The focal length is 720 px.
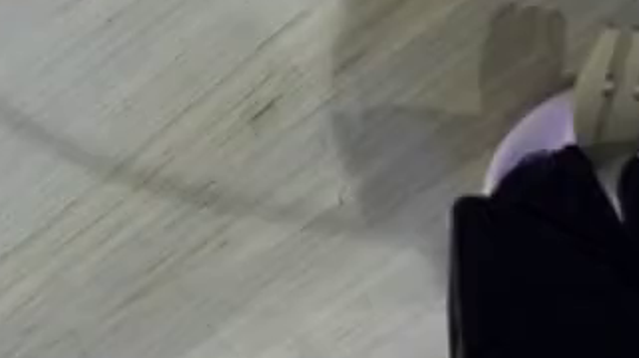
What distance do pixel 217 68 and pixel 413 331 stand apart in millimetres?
119

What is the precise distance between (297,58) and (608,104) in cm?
9.2

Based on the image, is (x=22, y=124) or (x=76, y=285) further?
(x=76, y=285)

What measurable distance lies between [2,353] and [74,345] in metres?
0.024

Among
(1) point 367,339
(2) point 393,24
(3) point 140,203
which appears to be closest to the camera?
(2) point 393,24

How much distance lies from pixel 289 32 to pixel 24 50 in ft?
0.245

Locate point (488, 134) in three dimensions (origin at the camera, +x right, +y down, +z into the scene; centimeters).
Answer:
(5.5, -1.4, 23.0)

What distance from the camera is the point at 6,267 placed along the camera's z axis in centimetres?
25.7

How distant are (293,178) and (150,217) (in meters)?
0.048

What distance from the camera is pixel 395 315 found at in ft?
0.869

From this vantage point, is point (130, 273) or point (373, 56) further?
point (130, 273)

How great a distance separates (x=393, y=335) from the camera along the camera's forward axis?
269mm

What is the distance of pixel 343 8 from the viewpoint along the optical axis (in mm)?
212

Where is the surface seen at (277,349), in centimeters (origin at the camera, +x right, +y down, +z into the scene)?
(-1.4, 6.1, 27.3)

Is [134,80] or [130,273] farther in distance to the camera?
[130,273]

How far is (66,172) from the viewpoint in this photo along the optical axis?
240 mm

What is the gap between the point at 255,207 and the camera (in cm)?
24.5

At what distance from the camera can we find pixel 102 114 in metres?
0.230

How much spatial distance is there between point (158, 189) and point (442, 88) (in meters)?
0.096

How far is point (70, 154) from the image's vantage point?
9.32 inches

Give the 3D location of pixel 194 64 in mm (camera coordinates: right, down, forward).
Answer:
(-36, -34, 222)

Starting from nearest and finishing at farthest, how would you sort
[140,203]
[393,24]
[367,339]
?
[393,24], [140,203], [367,339]

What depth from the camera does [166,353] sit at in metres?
0.273
